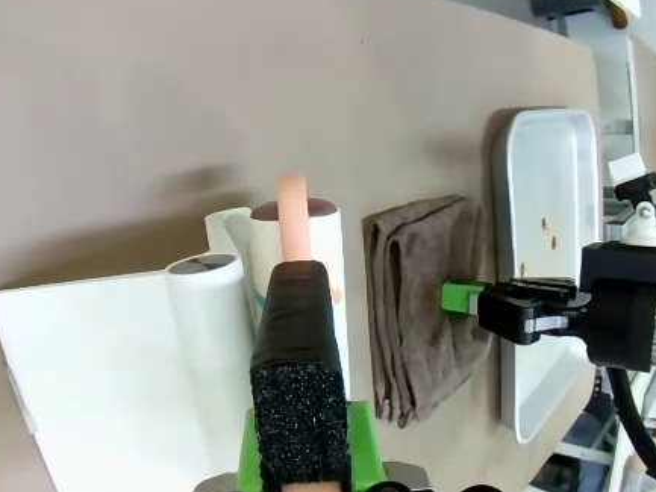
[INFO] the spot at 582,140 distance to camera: 69.5 cm
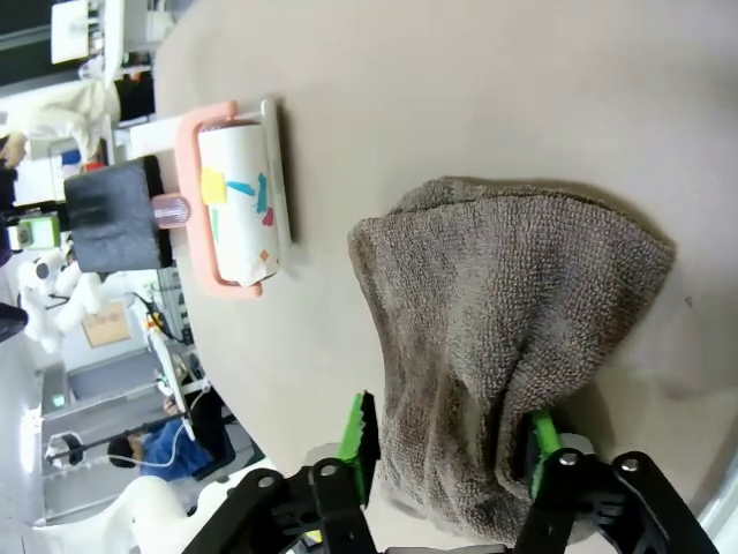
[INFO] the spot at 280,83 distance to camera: 25.8 cm
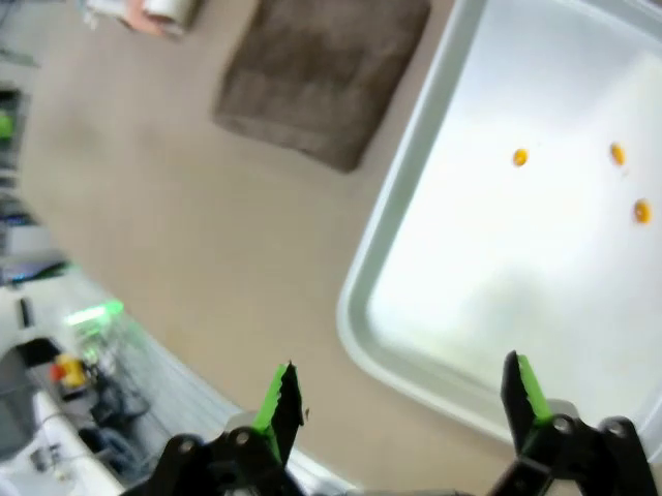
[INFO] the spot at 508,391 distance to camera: 11.4 cm
